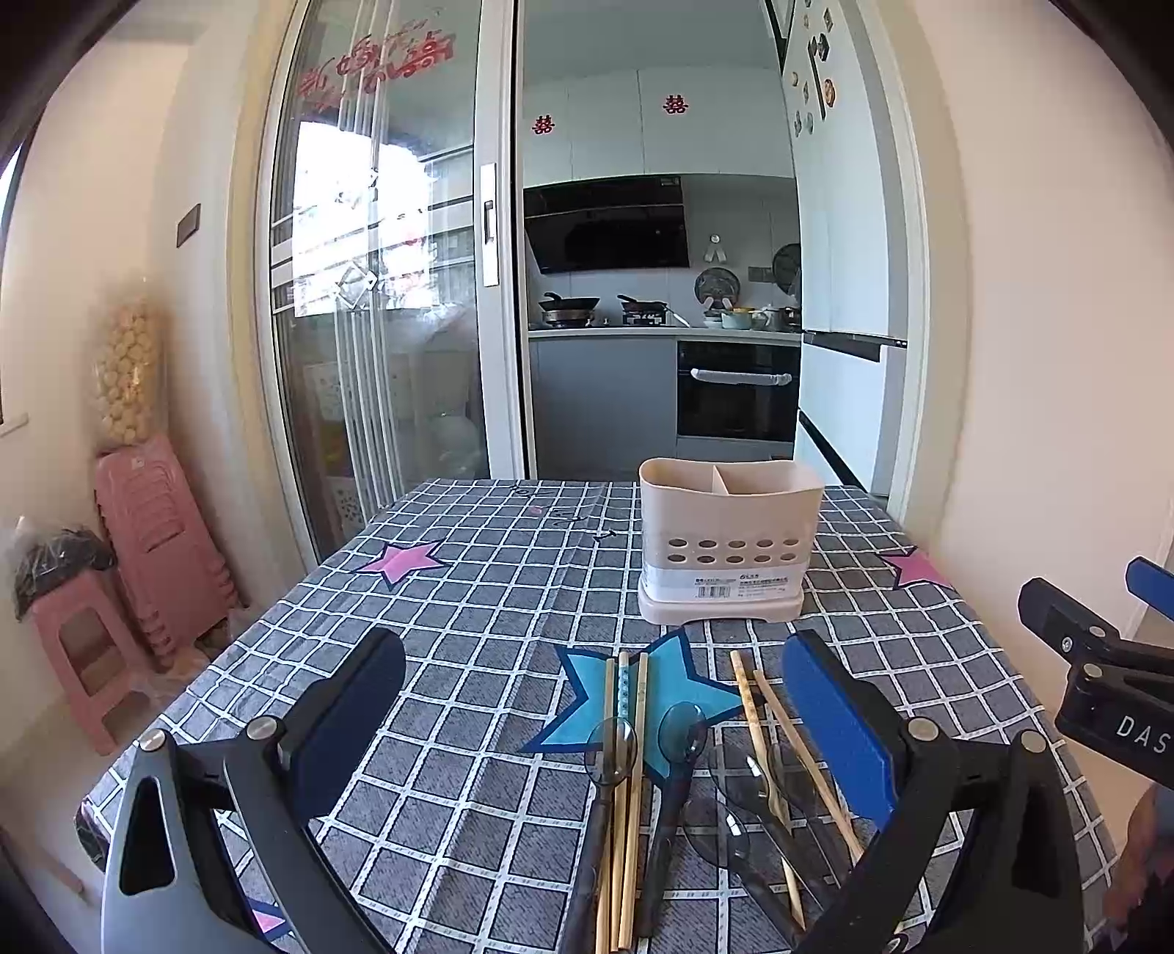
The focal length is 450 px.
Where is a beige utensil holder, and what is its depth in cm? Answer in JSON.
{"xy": [727, 531], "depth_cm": 34.9}
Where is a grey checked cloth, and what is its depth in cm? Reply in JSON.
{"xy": [454, 836], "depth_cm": 19.8}
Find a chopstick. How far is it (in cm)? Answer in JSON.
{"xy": [735, 657], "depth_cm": 33.2}
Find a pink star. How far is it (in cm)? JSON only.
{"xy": [397, 561], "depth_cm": 51.0}
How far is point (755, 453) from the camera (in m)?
2.061
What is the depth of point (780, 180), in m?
1.677
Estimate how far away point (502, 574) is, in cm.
48.0
